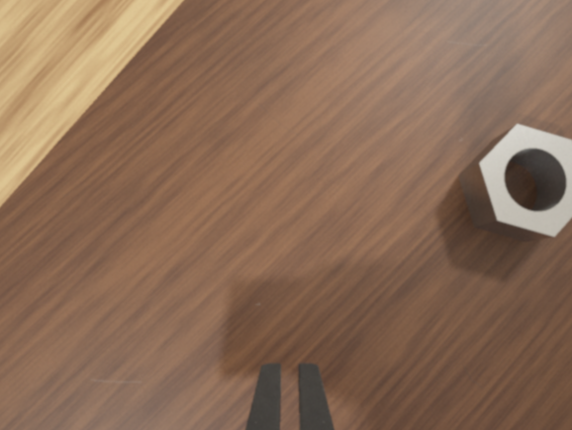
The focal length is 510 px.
**Question:** Say the depth of the spot at (x=301, y=57).
**Answer:** 17.7 centimeters

**Question:** What is the true 3D distance from the nut at pixel (x=548, y=177) to the spot at (x=22, y=179)?
**Answer:** 17.1 centimeters

**Question:** Guess how far the spot at (x=393, y=390) is from the lens.
**Answer:** 16.2 centimeters

**Question:** If you measured straight from the spot at (x=393, y=390) to the spot at (x=427, y=374) with a ruler, what would you get?
**Answer:** 1.2 centimeters

**Question:** What's the distance to the nut at pixel (x=548, y=177) from the camera position?
**Answer:** 16.7 centimeters

**Question:** how far away is the spot at (x=22, y=179) from the camera in this shot
**Answer:** 16.5 centimeters

**Question:** depth of the spot at (x=453, y=233)
**Answer:** 17.1 centimeters

